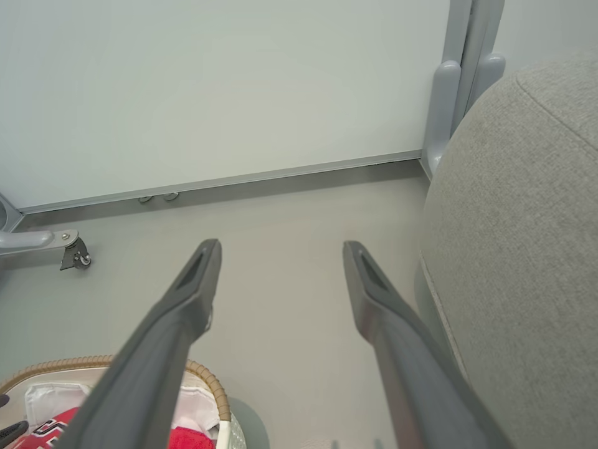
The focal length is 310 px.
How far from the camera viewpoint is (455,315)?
0.300 m

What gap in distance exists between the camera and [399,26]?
0.452 m

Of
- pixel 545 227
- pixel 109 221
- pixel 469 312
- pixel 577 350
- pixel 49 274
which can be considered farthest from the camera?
pixel 109 221

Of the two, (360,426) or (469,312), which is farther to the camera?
(360,426)

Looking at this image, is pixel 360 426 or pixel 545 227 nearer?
pixel 545 227

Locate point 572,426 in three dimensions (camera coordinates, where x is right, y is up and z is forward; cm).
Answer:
(14.1, -10.4, 16.3)

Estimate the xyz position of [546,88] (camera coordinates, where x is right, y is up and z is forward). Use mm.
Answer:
(176, 97, 227)

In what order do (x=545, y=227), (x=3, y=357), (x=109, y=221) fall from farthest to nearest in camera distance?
(x=109, y=221), (x=3, y=357), (x=545, y=227)

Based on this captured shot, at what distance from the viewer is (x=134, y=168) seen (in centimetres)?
59.9

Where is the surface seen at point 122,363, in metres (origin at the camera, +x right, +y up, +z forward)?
(-0.038, -0.030, 0.062)

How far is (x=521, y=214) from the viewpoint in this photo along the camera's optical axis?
20.9 cm

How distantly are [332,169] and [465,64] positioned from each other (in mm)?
271

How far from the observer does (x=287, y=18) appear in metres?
0.434

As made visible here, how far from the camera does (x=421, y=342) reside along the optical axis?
0.072 metres

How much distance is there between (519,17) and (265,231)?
1.707 feet

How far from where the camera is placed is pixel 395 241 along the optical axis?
0.556 meters

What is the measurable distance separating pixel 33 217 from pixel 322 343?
84.4 centimetres

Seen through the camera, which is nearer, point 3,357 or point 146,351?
point 146,351

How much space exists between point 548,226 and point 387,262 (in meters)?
0.342

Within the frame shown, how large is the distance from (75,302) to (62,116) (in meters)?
0.353

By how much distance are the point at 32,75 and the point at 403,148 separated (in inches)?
26.30

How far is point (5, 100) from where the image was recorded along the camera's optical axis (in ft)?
1.583

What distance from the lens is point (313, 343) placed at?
44.9cm
